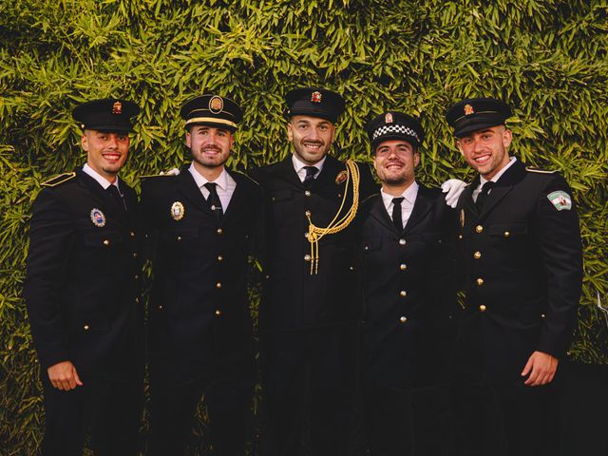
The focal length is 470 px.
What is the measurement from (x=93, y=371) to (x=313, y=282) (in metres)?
1.38

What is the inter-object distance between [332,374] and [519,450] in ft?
3.66

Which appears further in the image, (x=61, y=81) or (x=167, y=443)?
(x=61, y=81)

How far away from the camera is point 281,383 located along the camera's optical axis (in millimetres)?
2967

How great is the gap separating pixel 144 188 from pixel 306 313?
1339 mm

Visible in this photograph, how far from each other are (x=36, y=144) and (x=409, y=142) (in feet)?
9.72

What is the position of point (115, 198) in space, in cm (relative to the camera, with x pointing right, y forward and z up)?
(-115, 289, 18)

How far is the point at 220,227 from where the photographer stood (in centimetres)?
296

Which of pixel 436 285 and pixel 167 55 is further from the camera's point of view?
pixel 167 55

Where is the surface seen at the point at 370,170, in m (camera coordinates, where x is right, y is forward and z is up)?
(0.53, 3.72, 0.45)

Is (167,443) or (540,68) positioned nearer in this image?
(167,443)

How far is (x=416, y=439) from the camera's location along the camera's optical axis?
290 cm

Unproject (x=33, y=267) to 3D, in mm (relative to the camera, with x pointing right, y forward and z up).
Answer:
(-1490, 2609, -217)

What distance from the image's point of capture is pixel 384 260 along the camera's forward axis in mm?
2971

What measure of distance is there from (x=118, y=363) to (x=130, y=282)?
473 millimetres

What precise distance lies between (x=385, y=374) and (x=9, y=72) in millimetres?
3708

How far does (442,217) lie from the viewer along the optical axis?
305 cm

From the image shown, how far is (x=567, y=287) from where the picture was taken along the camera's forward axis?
8.39ft

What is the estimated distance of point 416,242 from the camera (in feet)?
9.70

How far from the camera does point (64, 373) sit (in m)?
2.57

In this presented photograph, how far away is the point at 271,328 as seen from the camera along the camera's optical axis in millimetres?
3053
